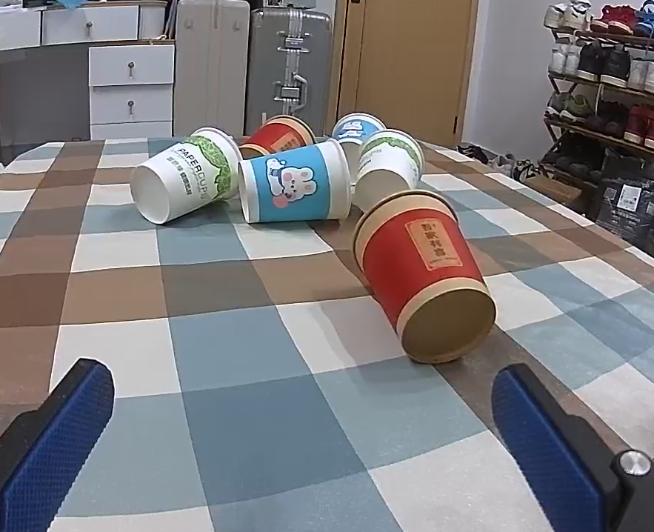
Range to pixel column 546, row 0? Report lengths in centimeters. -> Roughly 200.9 centimeters.
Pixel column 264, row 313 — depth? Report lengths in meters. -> The camera is 0.273 meters from pixel column 264, row 313.
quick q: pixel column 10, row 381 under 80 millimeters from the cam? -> No.
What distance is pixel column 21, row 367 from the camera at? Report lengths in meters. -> That's 0.194 meters.
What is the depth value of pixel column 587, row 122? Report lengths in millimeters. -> Depth: 1700 millimeters.
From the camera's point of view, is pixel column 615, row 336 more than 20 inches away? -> No.
